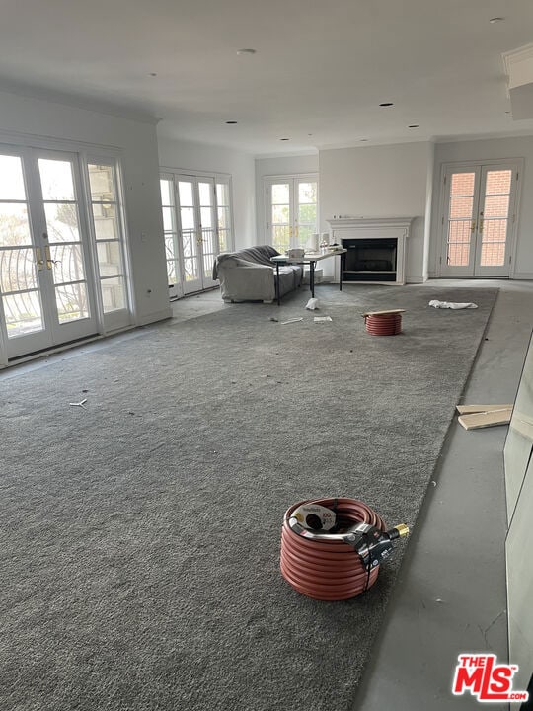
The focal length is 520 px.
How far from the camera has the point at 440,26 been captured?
3598 millimetres

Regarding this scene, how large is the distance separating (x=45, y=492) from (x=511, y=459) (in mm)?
2349

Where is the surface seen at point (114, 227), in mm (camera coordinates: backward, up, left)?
(-6312, 1564, 1854)

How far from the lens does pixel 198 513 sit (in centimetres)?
241

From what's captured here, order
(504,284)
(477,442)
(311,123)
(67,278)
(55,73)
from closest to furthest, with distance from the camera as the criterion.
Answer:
(477,442) < (55,73) < (67,278) < (311,123) < (504,284)

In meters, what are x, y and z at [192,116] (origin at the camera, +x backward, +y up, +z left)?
(-6.61, 3.07, 0.94)

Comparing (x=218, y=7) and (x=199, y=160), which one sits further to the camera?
(x=199, y=160)

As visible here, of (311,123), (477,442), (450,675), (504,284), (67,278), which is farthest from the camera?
(504,284)

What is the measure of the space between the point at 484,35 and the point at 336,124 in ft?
12.8

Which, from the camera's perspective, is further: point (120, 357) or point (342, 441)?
point (120, 357)

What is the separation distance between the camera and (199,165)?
930 cm

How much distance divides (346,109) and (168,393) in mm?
4481

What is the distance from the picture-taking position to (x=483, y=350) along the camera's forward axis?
16.7 ft

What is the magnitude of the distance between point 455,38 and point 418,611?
3.96 meters

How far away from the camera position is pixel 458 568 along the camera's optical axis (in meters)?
2.02

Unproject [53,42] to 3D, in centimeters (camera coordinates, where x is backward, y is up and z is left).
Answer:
(-372, 225, 153)

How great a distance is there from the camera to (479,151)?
9.50m

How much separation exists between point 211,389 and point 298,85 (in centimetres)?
323

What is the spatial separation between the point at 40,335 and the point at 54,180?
5.36 ft

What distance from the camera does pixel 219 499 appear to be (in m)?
2.53

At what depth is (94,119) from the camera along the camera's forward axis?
227 inches

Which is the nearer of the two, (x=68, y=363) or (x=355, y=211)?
(x=68, y=363)

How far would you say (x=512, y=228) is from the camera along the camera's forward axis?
959 cm
